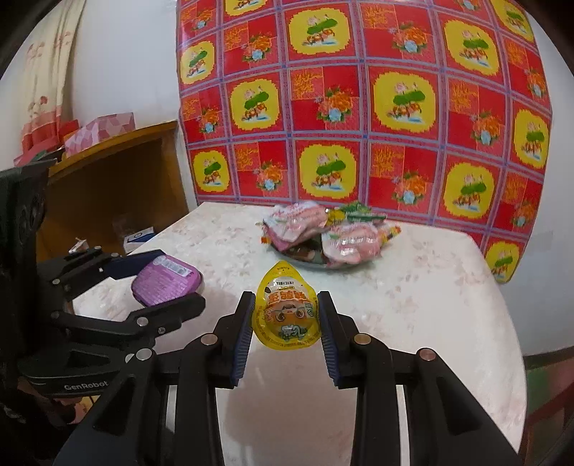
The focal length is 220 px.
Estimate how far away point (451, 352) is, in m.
0.146
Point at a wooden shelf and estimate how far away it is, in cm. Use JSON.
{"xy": [108, 179], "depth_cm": 58.5}
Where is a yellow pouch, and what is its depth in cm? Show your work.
Pixel: (286, 312)
Opposite edges: (255, 308), (318, 303)
Size in the image = √((318 − 255)² + (308 − 303)²) = 63 px
Physical size ≈ 3.3 cm
Depth = focal length × physical size ÷ size in the image = 220 × 3.3 ÷ 63 = 11.5 cm
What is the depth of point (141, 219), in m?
0.688
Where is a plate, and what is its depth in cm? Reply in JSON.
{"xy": [305, 264], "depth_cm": 26.8}
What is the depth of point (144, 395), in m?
0.044
